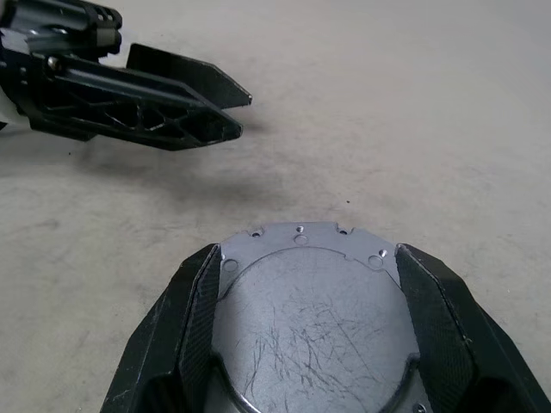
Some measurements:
Hey, which is nearer the camera, the surface at (426, 210) or the lid at (315, 330)?
A: the lid at (315, 330)
B: the surface at (426, 210)
=> A: the lid at (315, 330)
For this image, determine the depth of the surface at (476, 185).
A: 3.3 inches
B: 7.2 inches
=> B: 7.2 inches
Is the surface at (83, 67) or is the surface at (367, 382) the farther one from the camera?
A: the surface at (367, 382)
B: the surface at (83, 67)
=> B: the surface at (83, 67)
